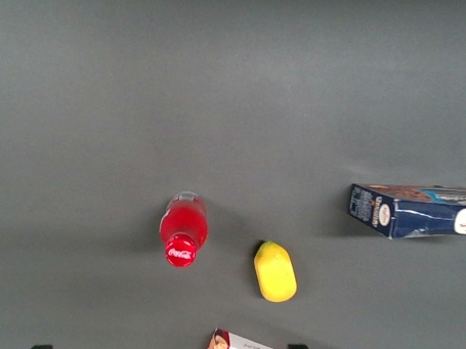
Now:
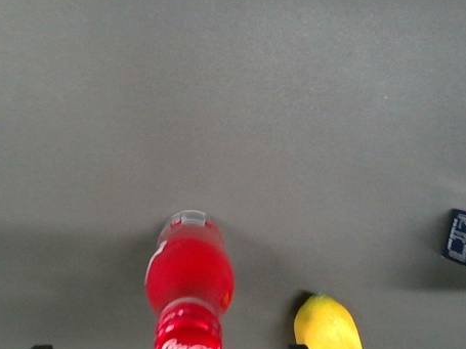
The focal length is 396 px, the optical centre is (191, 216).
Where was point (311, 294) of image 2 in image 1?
[263, 241]
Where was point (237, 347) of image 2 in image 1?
[219, 278]
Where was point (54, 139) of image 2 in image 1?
[98, 150]
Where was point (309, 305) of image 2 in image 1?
[262, 247]
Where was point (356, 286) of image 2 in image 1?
[294, 235]
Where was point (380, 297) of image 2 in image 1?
[310, 242]
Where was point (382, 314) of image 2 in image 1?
[312, 254]
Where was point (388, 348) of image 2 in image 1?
[318, 276]
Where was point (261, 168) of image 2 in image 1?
[228, 163]
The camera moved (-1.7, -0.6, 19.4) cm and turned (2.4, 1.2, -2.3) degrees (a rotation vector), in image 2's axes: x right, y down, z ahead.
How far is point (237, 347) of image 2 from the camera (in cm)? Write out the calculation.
Match in image 1: (219, 278)
Lens distortion: small
Corrected for the turn = (219, 278) rotated by (-2.4, -1.2, 2.3) degrees = (208, 296)
Disparity in y = 296 − 347 = -51 px
Pixels from centre = 296 − 216 = 80 px
Depth = (focal length × move down − pixels from centre × move ahead) / disparity = (396 × (-0.6) − 80 × 19.4) / (-51) = (-237.6 − 1552) / (-51) = -1789.6 / (-51) = 35.1 cm
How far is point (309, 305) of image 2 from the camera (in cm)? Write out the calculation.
Match in image 1: (262, 247)
Lens distortion: small
Corrected for the turn = (262, 247) rotated by (-2.4, -1.2, 2.3) degrees = (252, 266)
Disparity in x = 252 − 309 = -57 px
Pixels from centre = 252 − 191 = 61 px
Depth = (focal length × move right − pixels from centre × move ahead) / disparity = (396 × (-1.7) − 61 × 19.4) / (-57) = (-673.2 − 1183.4) / (-57) = -1856.6 / (-57) = 32.6 cm
